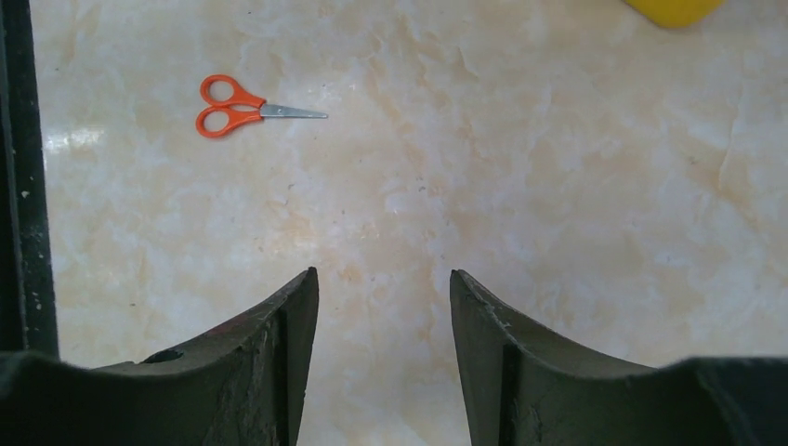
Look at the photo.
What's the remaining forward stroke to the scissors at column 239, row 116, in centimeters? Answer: roughly 15.6 cm
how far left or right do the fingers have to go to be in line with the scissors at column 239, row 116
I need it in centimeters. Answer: left: 10.3 cm
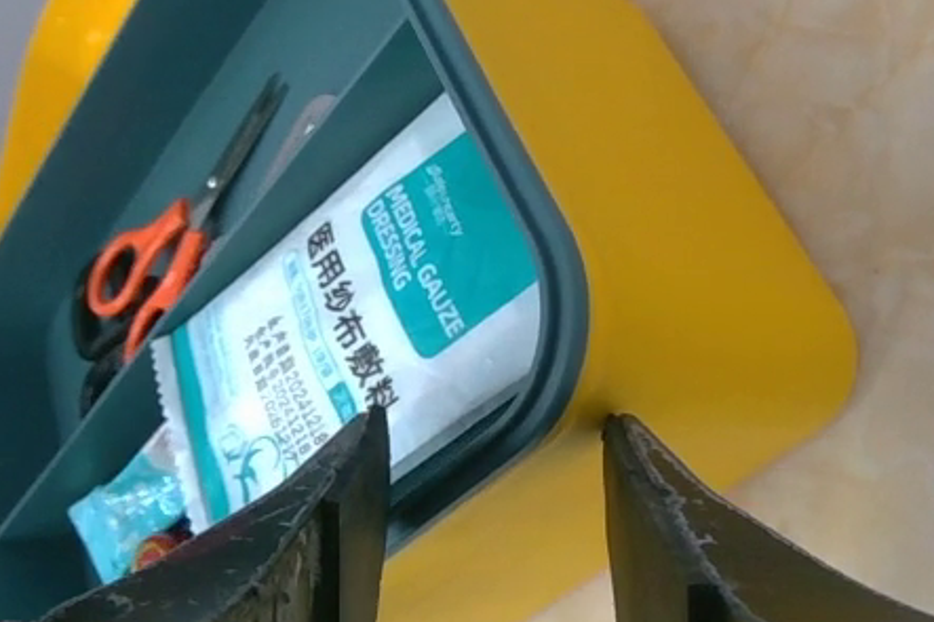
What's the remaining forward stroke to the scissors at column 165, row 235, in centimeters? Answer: roughly 9.7 cm
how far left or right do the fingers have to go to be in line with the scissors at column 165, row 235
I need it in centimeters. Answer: left: 9.5 cm
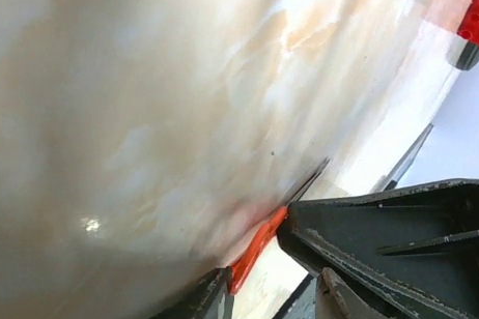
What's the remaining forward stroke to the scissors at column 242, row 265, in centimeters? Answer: roughly 1.0 cm
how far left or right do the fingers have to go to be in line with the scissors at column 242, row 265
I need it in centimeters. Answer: left: 0.9 cm
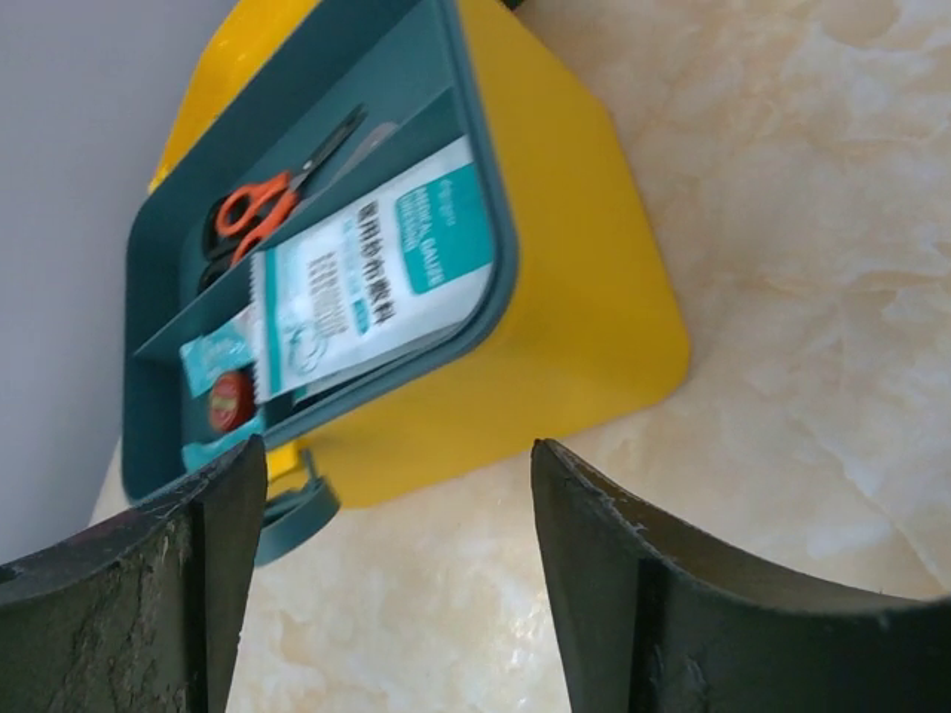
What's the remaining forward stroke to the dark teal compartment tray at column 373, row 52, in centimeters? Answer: roughly 16.8 cm
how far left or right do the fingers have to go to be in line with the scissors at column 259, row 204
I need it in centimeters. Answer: left: 6.3 cm
